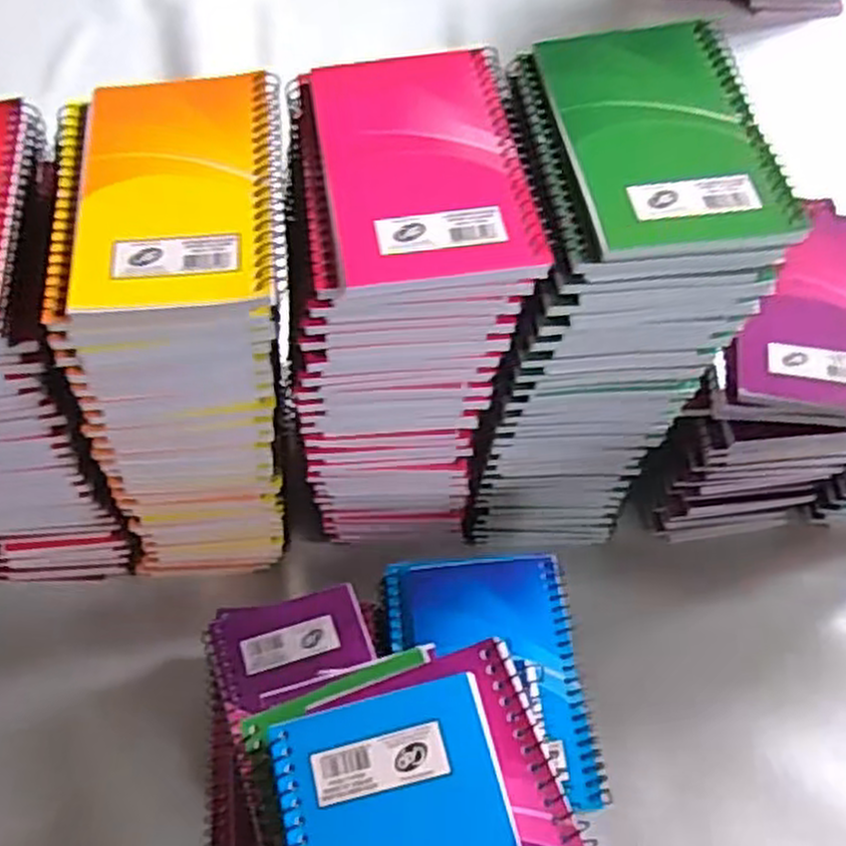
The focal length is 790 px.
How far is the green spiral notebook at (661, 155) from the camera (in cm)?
34.1
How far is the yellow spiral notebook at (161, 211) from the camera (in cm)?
34.2
